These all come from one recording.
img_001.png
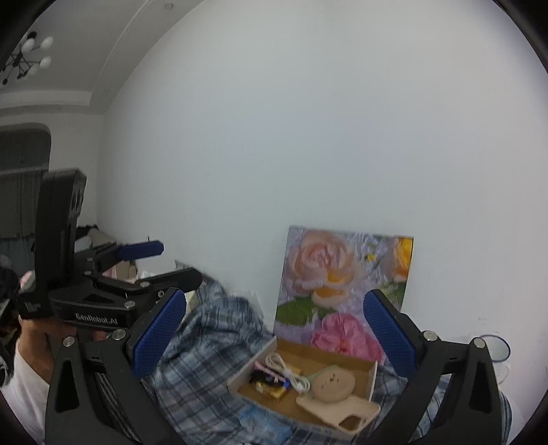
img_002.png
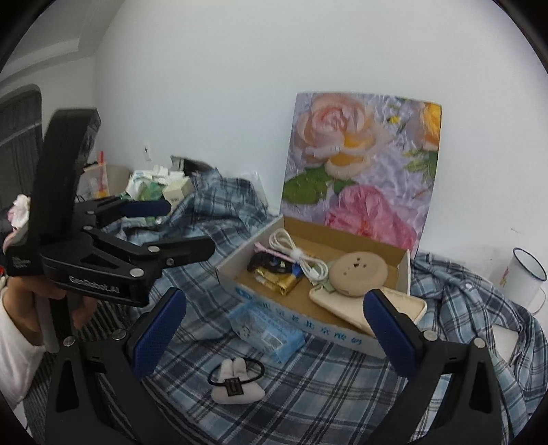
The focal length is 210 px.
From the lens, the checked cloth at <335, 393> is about 15 cm away.
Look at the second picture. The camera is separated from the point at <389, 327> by 8 cm.
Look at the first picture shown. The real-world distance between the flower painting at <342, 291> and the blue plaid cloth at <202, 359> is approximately 34 cm.
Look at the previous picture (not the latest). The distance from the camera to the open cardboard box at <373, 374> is 30 cm.
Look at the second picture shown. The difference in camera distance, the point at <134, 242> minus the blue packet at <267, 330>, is 15 cm.
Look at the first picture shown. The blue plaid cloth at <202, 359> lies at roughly 38 cm from the camera.
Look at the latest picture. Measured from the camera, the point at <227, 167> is 60 cm away.
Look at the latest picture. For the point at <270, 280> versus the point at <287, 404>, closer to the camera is the point at <287, 404>.
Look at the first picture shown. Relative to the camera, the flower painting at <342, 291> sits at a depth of 42 cm.
